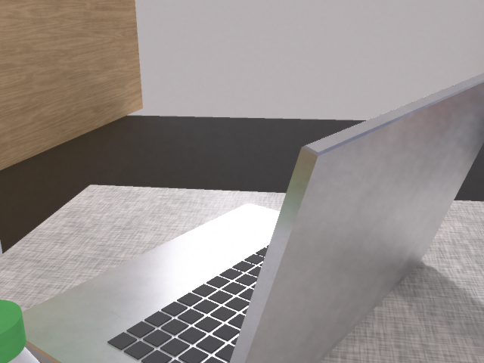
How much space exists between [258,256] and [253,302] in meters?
0.299

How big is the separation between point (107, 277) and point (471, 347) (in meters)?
0.322

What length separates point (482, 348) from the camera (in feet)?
1.419

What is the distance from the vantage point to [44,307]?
475 mm

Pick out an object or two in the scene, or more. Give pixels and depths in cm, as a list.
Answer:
- laptop (311, 262): 27.9 cm

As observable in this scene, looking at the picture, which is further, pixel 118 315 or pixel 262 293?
pixel 118 315

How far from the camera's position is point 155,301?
48.2 cm

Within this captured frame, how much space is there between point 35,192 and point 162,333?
285.5cm

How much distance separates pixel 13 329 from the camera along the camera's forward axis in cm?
20.9

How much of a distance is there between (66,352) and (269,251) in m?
0.243

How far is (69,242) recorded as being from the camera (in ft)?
2.056

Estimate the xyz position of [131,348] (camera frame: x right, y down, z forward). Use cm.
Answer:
(-8.4, 12.6, 41.7)

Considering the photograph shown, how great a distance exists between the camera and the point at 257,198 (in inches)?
29.54

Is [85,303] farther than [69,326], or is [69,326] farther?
[85,303]

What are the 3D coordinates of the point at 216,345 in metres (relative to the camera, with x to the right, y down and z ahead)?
(-0.019, 0.124, 0.419)

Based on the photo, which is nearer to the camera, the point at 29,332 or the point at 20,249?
the point at 29,332

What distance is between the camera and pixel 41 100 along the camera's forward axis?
3.801 metres

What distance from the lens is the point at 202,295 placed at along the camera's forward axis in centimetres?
48.9
